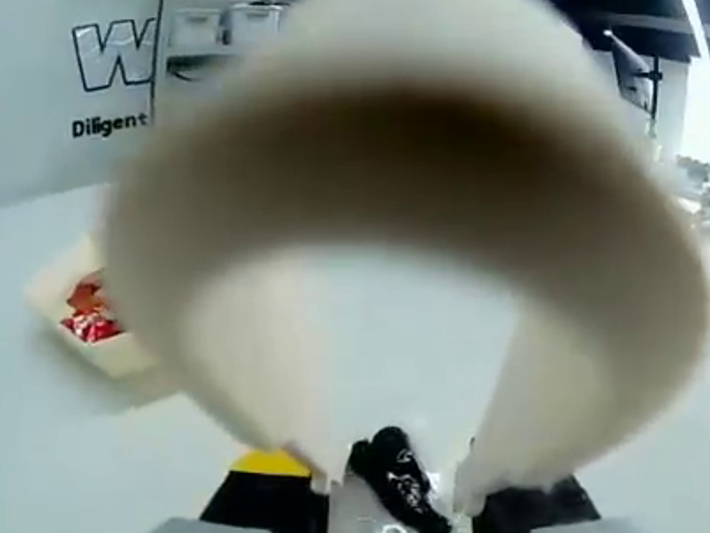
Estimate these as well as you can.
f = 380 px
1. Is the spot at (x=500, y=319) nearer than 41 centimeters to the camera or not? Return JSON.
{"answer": true}
